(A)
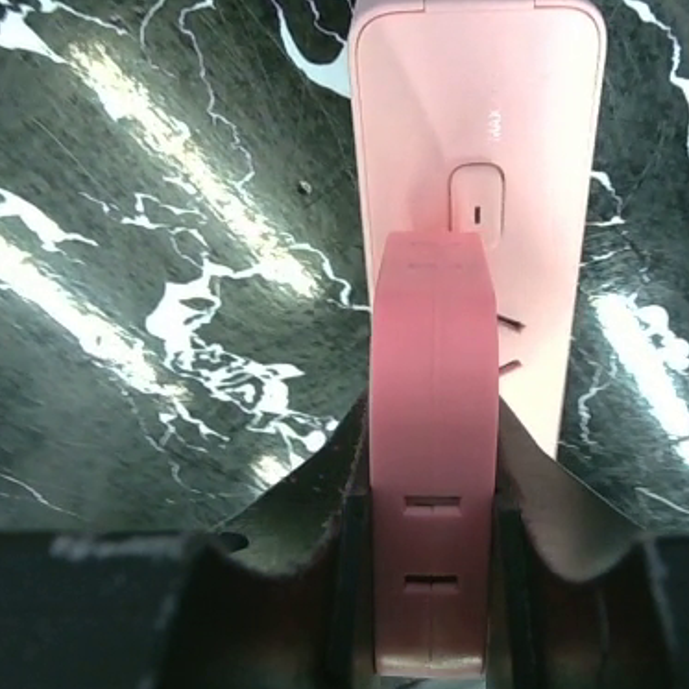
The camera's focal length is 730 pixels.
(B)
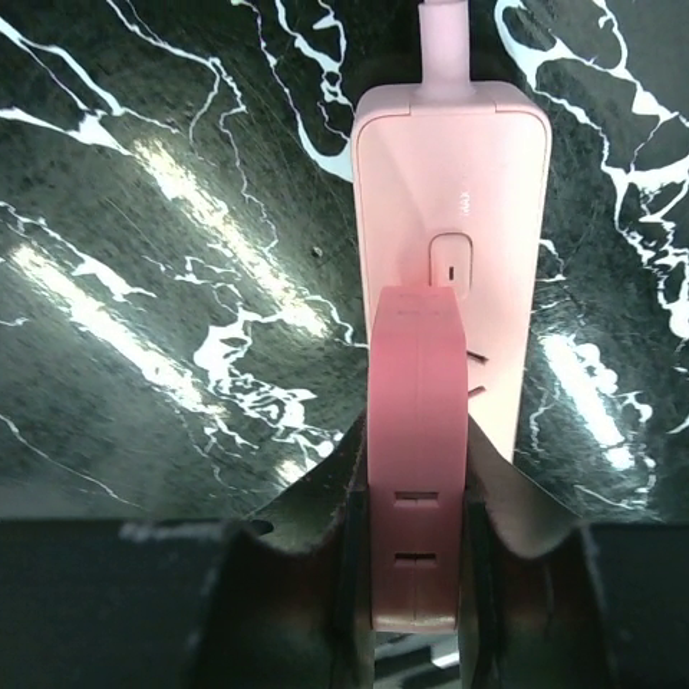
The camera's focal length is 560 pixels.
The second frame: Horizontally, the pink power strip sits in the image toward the right.
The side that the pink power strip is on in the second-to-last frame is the right.
